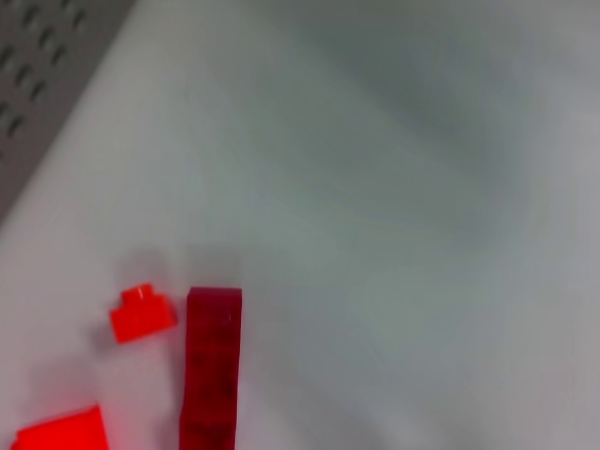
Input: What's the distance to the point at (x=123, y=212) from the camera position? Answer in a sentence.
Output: The camera sees the point at (x=123, y=212) at a depth of 186 mm.
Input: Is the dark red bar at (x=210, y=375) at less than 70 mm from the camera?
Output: no
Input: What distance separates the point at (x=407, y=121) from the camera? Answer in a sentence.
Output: The camera is separated from the point at (x=407, y=121) by 196 mm.
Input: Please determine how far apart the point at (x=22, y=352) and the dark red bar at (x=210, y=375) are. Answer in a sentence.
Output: The distance from the point at (x=22, y=352) to the dark red bar at (x=210, y=375) is 55 mm.
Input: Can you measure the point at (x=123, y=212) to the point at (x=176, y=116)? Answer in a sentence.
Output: The 3D distance between the point at (x=123, y=212) and the point at (x=176, y=116) comes to 34 mm.
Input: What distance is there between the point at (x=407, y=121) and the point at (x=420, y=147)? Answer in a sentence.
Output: The direct distance between the point at (x=407, y=121) and the point at (x=420, y=147) works out to 9 mm.
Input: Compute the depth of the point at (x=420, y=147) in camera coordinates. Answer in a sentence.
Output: The range from the camera to the point at (x=420, y=147) is 196 mm.
